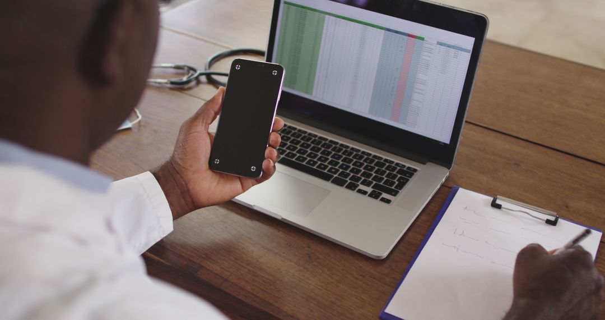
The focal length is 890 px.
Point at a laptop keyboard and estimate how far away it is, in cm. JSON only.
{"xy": [343, 164], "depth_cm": 134.6}
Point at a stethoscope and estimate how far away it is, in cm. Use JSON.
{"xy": [196, 73], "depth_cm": 157.8}
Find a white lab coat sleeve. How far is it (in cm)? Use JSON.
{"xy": [139, 211], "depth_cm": 119.4}
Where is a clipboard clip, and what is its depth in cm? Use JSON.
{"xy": [526, 206], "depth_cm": 127.2}
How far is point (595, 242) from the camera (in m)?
1.233
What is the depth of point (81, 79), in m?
0.869
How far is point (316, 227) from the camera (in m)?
1.222
